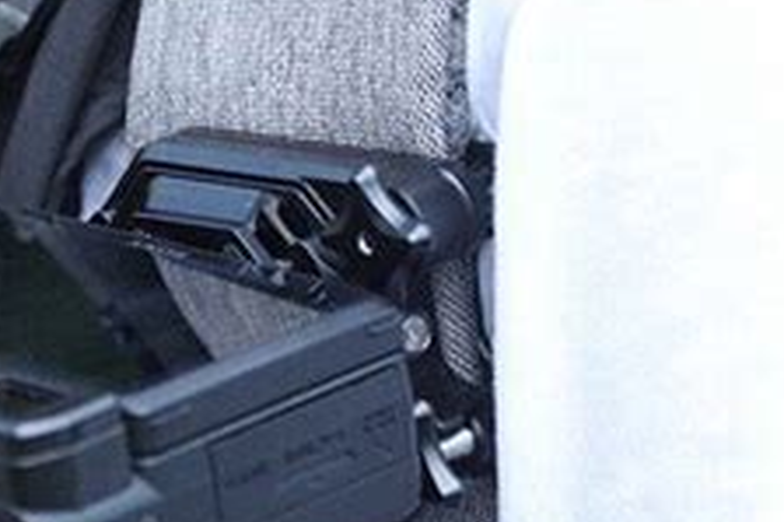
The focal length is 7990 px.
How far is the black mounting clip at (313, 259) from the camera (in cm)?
102.7
